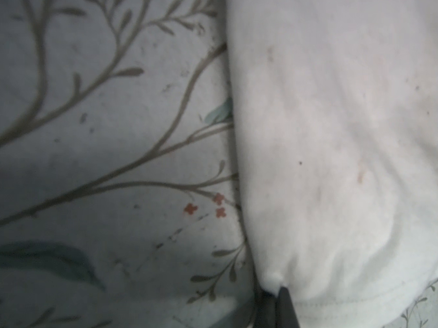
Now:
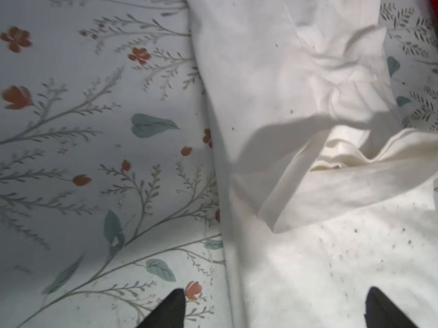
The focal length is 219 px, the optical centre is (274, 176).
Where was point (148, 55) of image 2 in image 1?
out of view
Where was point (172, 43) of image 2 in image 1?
out of view
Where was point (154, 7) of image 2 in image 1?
out of view
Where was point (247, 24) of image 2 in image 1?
out of view
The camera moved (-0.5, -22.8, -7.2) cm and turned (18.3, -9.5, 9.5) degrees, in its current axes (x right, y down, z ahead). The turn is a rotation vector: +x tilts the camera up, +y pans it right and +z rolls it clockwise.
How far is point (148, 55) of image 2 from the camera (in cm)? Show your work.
In image 1: out of view, so can't triangulate
Estimated depth ≈ 17.5 cm
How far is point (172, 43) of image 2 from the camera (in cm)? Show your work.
In image 1: out of view, so can't triangulate
Estimated depth ≈ 18.2 cm
